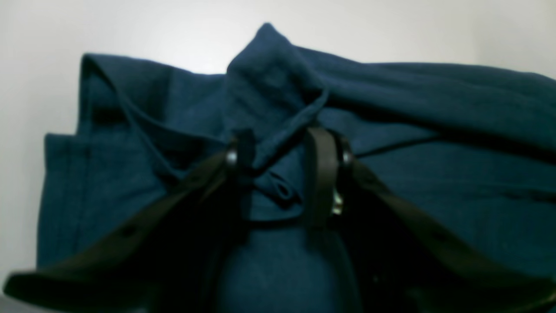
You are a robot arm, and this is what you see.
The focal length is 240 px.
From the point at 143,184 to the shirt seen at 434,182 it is 15.6 cm.
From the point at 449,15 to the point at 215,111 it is 17.2 cm.
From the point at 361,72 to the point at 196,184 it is 11.0 cm.
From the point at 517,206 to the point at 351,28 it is 14.7 cm.
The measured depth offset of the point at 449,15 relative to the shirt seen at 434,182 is 2.5 cm.
